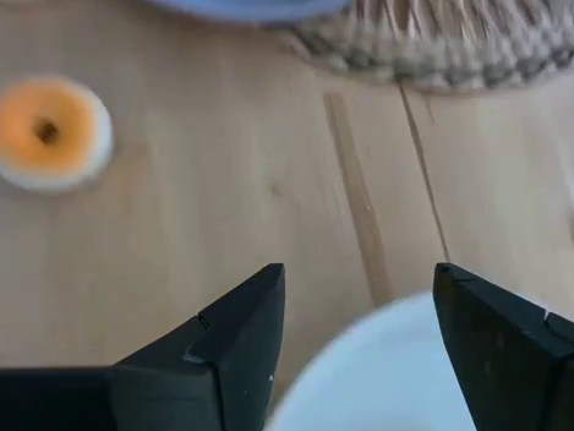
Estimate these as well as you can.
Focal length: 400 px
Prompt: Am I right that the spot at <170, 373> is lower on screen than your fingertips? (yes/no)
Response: Yes.

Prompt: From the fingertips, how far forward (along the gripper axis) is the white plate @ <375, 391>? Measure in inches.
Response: 1.8 inches or so.

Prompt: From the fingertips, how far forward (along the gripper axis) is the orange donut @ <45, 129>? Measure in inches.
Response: 2.8 inches or so.

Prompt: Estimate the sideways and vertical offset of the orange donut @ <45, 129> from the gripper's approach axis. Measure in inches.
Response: You'd move 5.1 inches to the left and 1.3 inches up.

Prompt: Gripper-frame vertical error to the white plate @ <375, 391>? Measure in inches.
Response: The up/down move of the end effector in its own frame that lines it up with the white plate @ <375, 391> is 3.3 inches down.

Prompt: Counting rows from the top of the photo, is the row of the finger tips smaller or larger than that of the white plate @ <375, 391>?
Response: The row number is smaller for the finger tips.

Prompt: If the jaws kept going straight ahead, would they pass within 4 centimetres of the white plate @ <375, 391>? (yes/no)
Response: no

